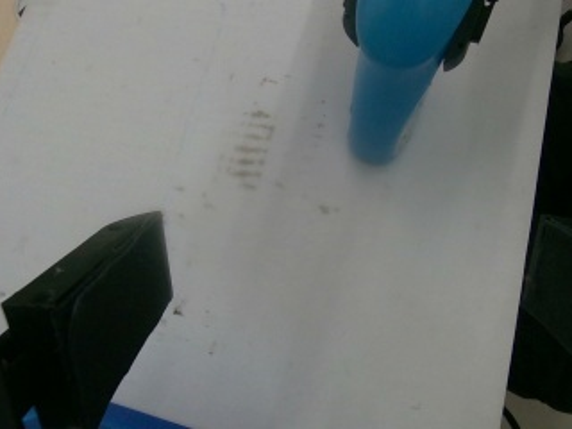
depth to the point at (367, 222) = 0.31 metres
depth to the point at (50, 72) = 0.38 metres
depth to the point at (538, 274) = 0.08 metres
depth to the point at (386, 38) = 0.18 metres
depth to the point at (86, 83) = 0.38 metres
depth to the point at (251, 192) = 0.33 metres
